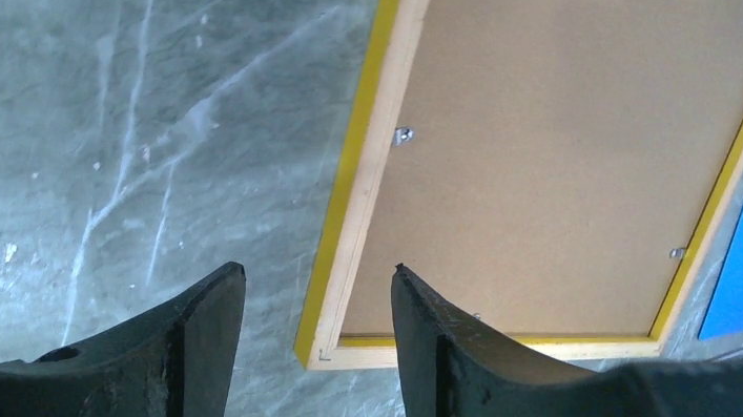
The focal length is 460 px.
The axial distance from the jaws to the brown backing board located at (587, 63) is 16.9 cm.
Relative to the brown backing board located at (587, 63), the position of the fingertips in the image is lower.
